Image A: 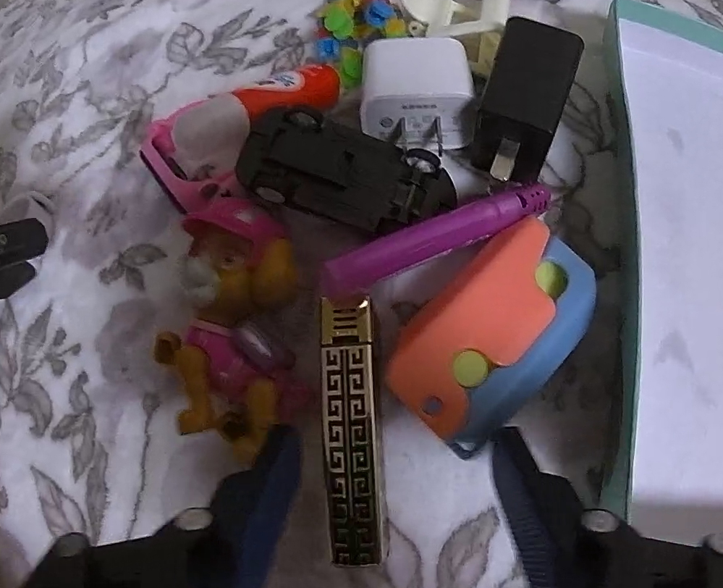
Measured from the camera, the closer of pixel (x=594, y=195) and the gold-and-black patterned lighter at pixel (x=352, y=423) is the gold-and-black patterned lighter at pixel (x=352, y=423).
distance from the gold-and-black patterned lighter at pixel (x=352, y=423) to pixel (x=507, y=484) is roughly 0.045 m
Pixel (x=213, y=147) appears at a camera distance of 0.138 m.
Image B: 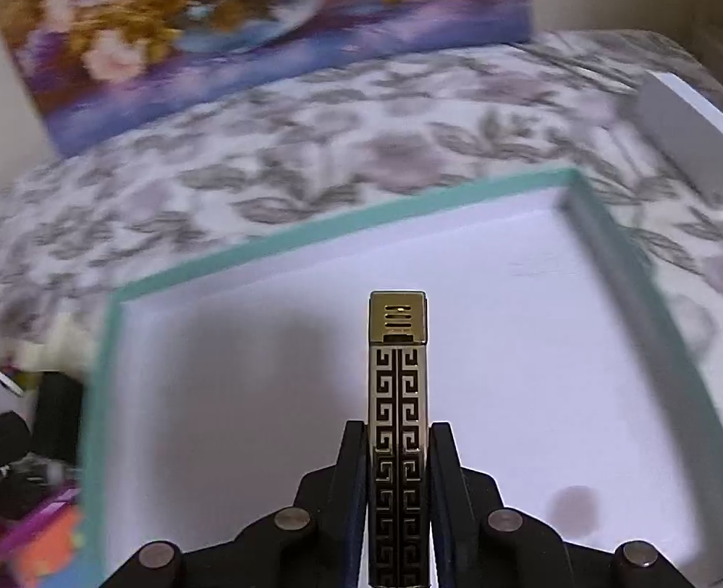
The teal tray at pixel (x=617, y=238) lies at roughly 0.199 m from the camera.
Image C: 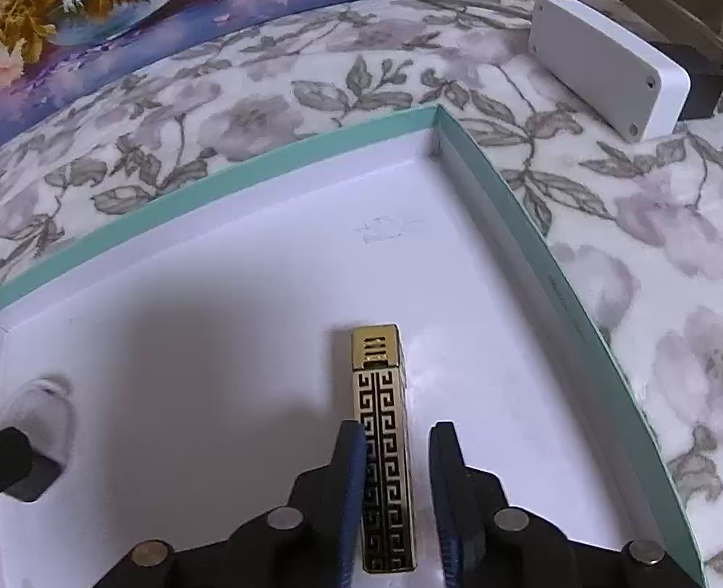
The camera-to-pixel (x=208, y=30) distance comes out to 0.347 m.
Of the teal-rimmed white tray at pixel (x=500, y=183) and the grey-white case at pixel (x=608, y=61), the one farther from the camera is the grey-white case.
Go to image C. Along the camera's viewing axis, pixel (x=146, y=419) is 0.167 m out.
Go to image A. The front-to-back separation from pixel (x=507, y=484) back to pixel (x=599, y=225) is 0.050 m.
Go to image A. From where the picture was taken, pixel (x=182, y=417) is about 0.123 m away.
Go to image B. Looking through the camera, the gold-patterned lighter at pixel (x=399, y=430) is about 0.109 m away.
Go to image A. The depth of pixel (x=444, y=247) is 0.126 m.
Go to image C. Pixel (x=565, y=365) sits 0.146 m from the camera.
